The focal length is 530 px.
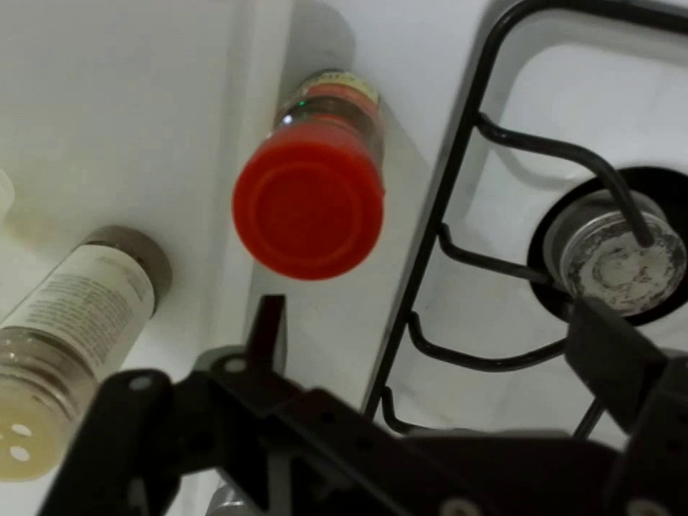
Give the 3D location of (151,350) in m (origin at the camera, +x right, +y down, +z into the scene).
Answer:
(-0.102, 0.049, 0.274)

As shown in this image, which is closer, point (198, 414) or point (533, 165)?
point (198, 414)

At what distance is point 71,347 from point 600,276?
0.25 metres

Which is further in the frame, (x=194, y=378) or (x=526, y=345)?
(x=526, y=345)

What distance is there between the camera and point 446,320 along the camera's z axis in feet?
1.03

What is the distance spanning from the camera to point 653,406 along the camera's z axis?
9.6 cm

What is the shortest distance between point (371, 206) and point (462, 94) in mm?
119

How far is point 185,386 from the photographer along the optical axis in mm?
114

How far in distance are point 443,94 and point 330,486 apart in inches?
7.92

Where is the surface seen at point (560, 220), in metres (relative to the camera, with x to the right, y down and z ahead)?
(0.114, -0.020, 0.283)

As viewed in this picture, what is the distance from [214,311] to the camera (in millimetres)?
261

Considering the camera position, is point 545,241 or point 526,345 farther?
point 526,345

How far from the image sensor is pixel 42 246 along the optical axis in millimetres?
246

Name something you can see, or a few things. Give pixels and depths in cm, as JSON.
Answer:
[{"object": "labelled jar", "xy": [79, 316], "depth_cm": 18.1}, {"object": "grate", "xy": [491, 362], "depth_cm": 28.1}]

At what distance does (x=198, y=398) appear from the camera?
0.363 feet

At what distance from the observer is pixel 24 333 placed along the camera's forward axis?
16.5cm

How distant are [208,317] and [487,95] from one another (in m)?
0.17

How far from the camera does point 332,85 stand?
0.676 ft
